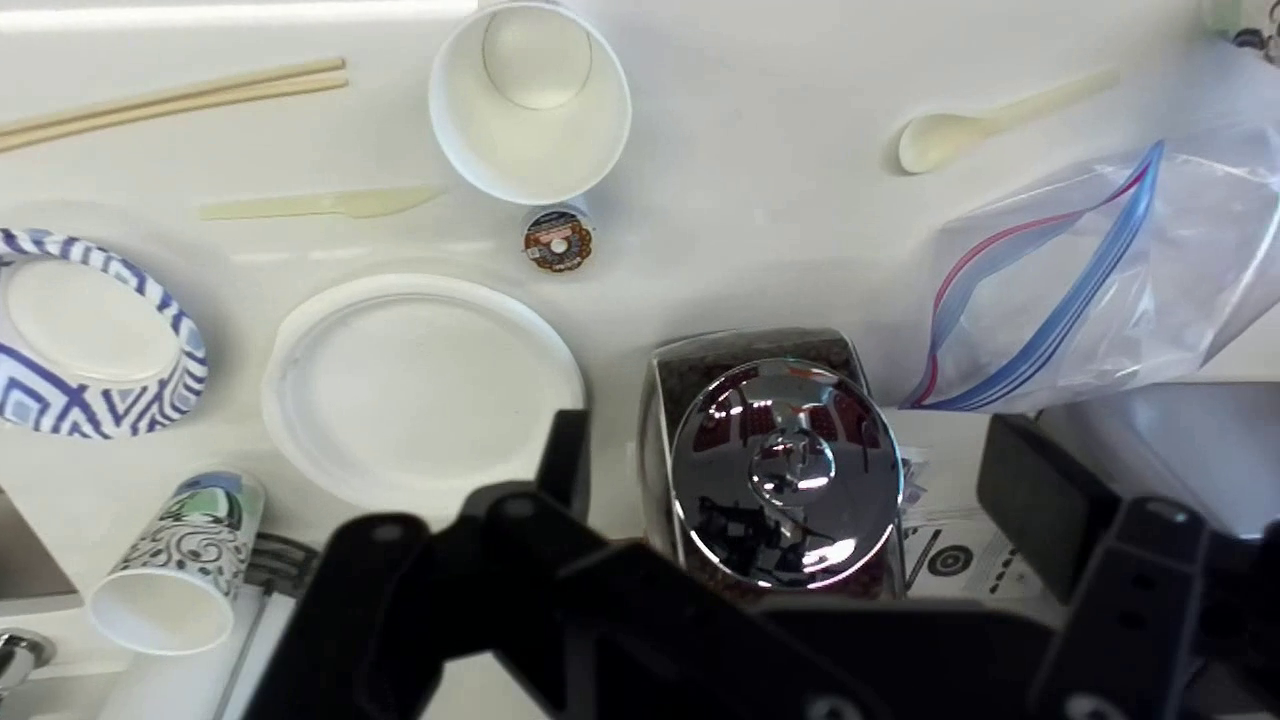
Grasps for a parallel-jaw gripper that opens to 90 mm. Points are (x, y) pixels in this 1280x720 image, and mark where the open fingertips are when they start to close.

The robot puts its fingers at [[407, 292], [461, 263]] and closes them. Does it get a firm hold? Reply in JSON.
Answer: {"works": false, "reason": "finger_hits_object"}

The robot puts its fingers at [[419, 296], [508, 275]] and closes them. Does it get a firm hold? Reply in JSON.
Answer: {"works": false, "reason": "slips"}

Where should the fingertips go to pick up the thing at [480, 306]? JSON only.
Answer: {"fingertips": [[272, 293], [355, 342]]}

